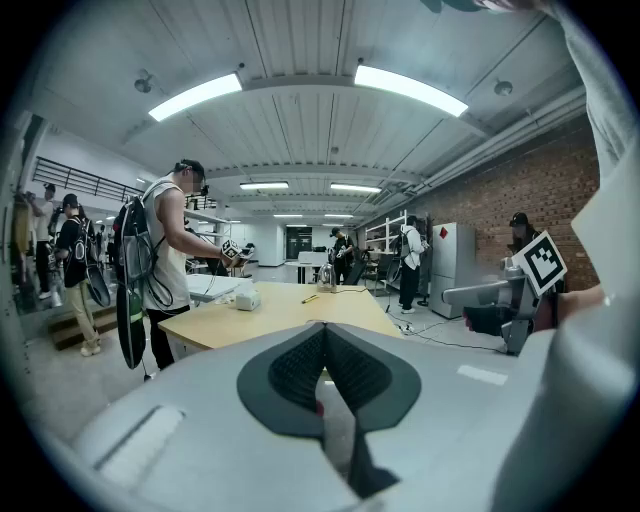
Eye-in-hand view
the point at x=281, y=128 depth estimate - 187 centimetres
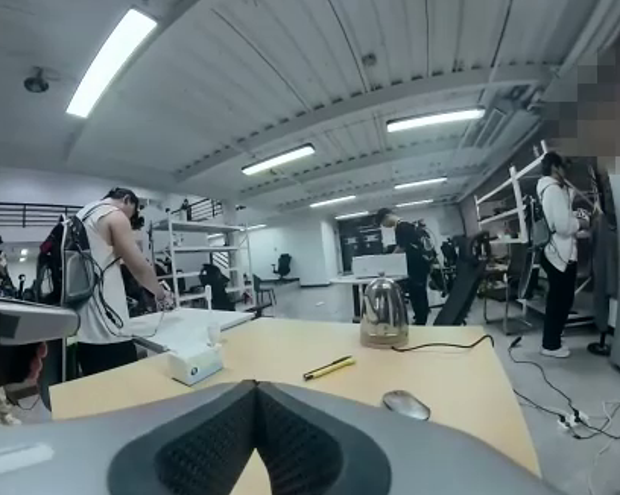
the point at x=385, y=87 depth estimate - 240 centimetres
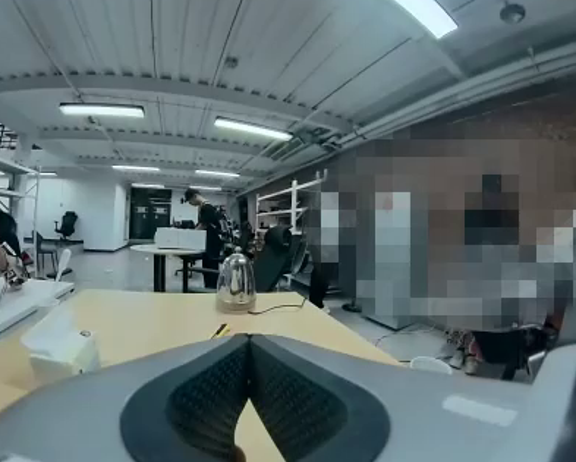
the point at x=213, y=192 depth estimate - 470 centimetres
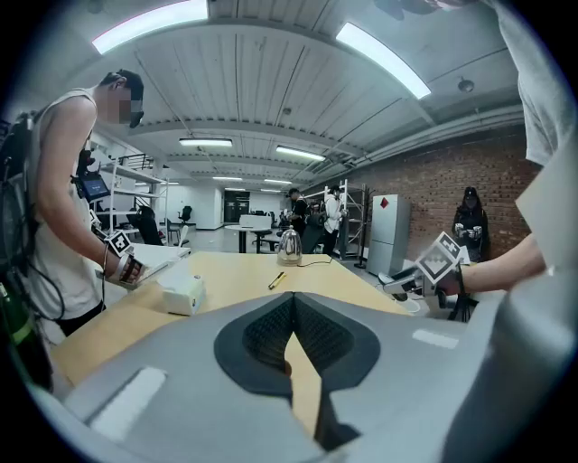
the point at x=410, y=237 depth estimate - 217 centimetres
